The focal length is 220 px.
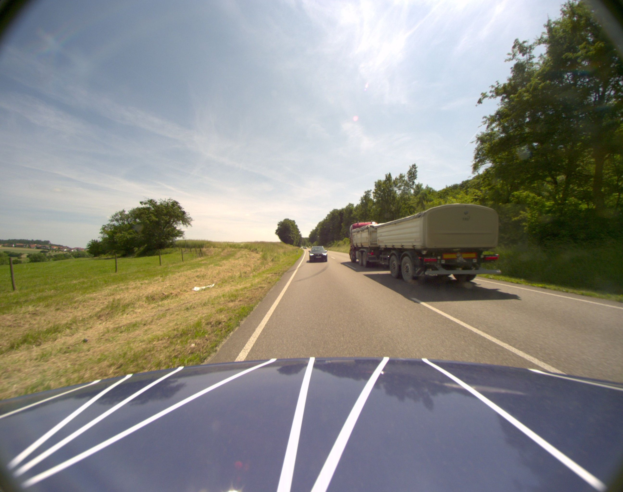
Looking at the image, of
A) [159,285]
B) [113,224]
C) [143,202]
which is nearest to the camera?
[159,285]

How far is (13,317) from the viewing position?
6623 mm

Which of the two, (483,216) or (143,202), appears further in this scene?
(143,202)

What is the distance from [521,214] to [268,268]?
1589cm

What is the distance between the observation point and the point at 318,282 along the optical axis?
995 cm

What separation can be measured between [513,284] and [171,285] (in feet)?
44.5

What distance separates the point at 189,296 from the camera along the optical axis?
9696 mm

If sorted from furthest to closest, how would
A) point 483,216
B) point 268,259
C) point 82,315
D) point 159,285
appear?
point 268,259, point 159,285, point 82,315, point 483,216

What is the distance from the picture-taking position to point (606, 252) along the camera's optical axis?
26.0 ft

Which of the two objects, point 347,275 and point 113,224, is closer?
point 347,275

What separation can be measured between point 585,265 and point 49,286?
23710mm

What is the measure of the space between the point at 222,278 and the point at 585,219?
15.0m

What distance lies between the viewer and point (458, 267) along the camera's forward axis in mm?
6049

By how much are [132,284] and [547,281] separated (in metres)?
19.0

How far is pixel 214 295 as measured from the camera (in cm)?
879

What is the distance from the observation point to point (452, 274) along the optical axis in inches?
232

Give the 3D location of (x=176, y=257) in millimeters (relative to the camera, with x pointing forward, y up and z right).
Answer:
(27970, -1160, -17384)

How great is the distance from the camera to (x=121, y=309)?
7.14 metres

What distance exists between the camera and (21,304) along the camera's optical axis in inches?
301

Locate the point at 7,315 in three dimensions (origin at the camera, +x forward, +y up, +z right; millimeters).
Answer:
(6749, -2070, -9431)

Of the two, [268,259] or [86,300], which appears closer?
[86,300]

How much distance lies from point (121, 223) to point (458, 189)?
95.0m

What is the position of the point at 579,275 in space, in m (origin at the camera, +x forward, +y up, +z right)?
(8.54, -1.05, 10.41)
